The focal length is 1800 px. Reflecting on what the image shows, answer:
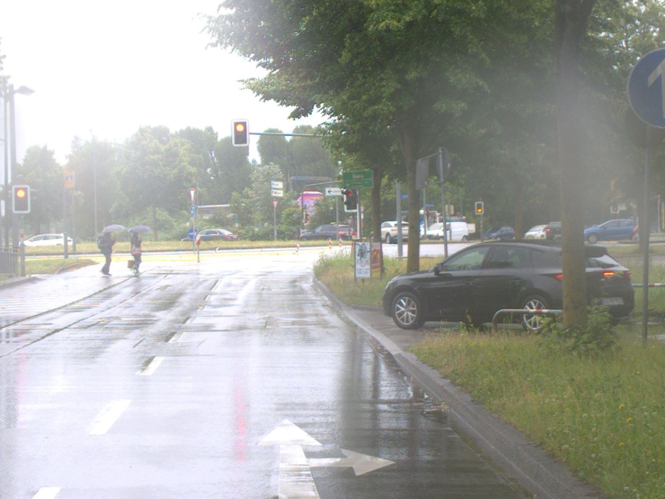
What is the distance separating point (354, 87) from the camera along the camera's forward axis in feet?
124

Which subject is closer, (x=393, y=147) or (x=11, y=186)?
(x=393, y=147)

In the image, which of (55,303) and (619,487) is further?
(55,303)

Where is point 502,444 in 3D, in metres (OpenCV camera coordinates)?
(1.28, 1.47, 13.61)

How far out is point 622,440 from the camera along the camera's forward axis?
440 inches

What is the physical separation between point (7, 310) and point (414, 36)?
10.8 metres

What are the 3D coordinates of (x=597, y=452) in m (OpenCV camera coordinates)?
(1.62, 1.23, 11.01)

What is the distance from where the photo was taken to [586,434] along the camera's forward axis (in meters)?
12.3

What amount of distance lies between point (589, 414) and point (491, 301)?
113 centimetres

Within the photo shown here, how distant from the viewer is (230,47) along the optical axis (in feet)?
130

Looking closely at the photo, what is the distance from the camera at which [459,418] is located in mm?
15928

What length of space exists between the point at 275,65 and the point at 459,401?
23696 mm

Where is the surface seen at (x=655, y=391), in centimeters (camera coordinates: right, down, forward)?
(247, 108, 1385)

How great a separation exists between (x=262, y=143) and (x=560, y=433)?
53482 millimetres

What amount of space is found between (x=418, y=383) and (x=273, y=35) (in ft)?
63.2

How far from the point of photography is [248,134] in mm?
65513

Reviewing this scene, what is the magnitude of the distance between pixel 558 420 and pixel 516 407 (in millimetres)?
1479

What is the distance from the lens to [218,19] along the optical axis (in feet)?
130

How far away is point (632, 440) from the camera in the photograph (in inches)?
458

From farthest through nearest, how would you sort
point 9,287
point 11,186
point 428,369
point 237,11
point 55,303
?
point 11,186, point 9,287, point 55,303, point 237,11, point 428,369

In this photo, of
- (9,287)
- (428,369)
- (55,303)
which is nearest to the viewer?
(428,369)

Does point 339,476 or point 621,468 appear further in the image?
point 339,476

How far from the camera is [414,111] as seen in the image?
36852 millimetres
